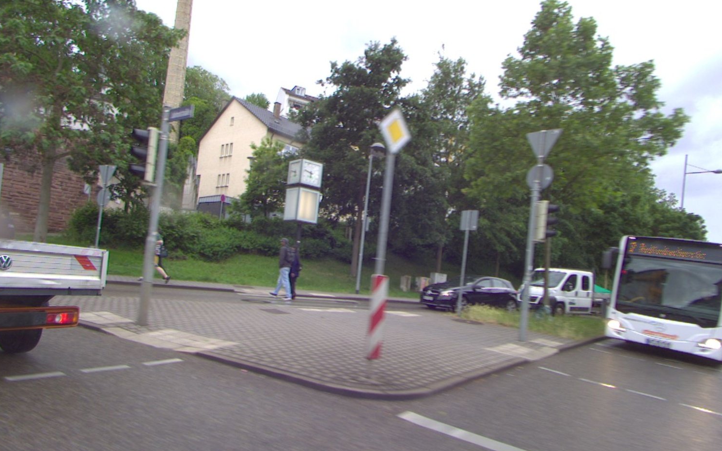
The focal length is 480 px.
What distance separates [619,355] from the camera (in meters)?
11.4

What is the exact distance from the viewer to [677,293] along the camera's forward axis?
16538 millimetres

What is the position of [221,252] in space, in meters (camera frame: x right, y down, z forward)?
(-6.96, 1.30, 23.82)

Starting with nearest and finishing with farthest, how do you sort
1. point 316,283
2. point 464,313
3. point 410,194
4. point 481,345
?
point 481,345, point 464,313, point 316,283, point 410,194

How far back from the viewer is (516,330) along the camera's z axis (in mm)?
12840

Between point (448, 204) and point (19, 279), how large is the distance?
2885 centimetres

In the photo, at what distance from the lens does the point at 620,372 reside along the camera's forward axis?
893 centimetres

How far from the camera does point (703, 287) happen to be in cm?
1263

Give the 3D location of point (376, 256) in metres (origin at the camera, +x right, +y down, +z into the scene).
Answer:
(0.99, 2.02, 31.81)

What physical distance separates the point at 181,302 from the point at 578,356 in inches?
373

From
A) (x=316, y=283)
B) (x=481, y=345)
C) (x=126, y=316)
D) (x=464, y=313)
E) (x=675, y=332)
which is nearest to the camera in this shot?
(x=126, y=316)

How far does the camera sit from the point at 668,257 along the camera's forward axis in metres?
11.8

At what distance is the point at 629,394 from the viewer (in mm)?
7243

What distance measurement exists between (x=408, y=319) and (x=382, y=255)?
2018 centimetres

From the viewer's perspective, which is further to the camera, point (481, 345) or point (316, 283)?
point (316, 283)

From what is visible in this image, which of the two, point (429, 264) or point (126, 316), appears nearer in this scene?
point (126, 316)

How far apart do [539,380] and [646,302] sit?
735 cm

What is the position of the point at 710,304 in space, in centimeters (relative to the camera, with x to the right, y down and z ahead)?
(866, 188, 1177)

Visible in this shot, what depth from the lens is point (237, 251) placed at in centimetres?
2600

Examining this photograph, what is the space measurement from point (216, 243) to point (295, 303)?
403 inches

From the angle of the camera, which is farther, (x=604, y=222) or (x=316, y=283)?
(x=604, y=222)

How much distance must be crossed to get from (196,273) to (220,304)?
7.82 meters

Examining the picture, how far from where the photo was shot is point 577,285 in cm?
2069
